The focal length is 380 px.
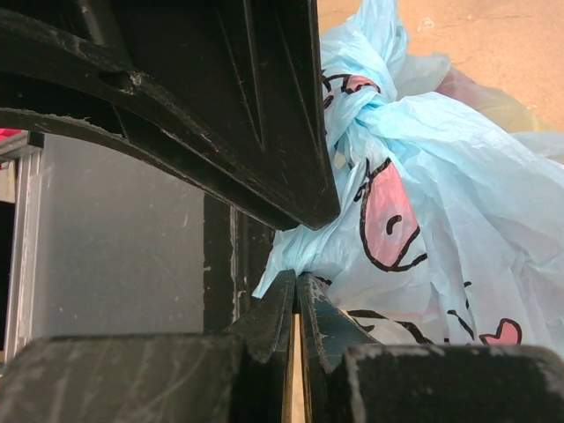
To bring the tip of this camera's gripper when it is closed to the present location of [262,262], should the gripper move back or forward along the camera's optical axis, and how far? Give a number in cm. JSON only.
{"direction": "forward", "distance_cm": 29.9}

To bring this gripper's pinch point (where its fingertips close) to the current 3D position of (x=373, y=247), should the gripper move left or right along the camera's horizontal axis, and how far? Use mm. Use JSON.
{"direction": "right", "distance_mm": 27}

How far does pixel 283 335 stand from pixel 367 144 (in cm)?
8.8

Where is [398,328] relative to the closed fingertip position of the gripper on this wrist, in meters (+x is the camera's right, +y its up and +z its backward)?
(0.040, -0.018, -0.002)

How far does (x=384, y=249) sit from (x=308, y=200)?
3.6 centimetres

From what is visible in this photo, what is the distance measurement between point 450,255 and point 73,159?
0.69m

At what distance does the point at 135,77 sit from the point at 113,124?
0.04 meters

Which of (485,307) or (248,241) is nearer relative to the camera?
(485,307)

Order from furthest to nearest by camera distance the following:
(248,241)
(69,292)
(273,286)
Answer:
1. (69,292)
2. (248,241)
3. (273,286)

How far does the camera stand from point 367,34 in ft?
0.59

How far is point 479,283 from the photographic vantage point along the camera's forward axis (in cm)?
14.8

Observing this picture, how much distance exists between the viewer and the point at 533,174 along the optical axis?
139mm

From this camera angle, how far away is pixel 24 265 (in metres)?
0.71

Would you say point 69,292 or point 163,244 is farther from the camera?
point 69,292

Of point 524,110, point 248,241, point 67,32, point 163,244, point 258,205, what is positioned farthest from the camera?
point 163,244

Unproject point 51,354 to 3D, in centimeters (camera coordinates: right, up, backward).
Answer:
(-2.0, -1.2, -3.4)

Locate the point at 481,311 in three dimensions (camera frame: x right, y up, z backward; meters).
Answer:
(0.081, -0.040, -0.149)

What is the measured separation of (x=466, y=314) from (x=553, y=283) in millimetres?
49

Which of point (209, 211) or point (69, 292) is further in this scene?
point (69, 292)

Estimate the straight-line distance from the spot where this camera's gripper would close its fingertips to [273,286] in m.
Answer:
0.03

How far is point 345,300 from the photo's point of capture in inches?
5.57

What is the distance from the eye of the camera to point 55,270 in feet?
2.17

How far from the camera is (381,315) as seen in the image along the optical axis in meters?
0.15

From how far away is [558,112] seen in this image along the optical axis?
31.3 centimetres

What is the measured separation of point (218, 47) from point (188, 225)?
16.67 inches

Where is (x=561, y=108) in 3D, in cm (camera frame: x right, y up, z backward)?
(23.9, 8.8, -31.1)

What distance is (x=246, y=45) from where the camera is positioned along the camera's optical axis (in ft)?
0.35
